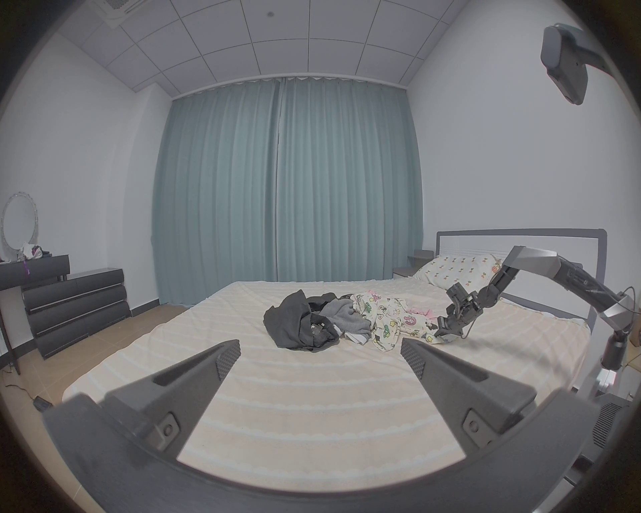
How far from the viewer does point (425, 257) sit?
167.4cm

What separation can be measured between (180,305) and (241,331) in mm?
1816

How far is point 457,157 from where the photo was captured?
1177 mm

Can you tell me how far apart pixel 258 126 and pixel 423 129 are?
1911 mm

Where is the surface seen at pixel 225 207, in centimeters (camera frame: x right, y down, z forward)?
(-101.1, -52.2, 168.5)

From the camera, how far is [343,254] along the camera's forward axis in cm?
181.6

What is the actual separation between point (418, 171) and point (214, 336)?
7.812 feet

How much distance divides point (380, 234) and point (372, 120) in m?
1.38

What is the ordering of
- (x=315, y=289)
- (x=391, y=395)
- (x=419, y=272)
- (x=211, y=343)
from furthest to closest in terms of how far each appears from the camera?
(x=419, y=272) > (x=315, y=289) > (x=211, y=343) > (x=391, y=395)

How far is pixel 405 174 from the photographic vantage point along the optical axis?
178.0cm

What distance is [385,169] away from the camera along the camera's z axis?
176.2 centimetres

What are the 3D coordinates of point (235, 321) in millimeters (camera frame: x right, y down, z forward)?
(-382, 297, 708)

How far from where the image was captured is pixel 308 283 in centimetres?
143.0

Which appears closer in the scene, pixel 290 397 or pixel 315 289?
pixel 290 397

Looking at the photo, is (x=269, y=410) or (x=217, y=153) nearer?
(x=269, y=410)

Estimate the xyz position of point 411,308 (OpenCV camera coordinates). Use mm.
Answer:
(480, 272, 823)

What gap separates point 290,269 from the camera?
1.79 metres

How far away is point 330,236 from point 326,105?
158.8 centimetres

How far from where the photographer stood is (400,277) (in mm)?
1791

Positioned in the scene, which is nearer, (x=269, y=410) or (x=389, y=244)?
(x=269, y=410)

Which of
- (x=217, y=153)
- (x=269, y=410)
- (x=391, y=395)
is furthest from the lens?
(x=217, y=153)

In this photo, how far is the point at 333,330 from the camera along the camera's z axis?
0.59 metres

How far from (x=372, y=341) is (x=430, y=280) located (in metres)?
0.96
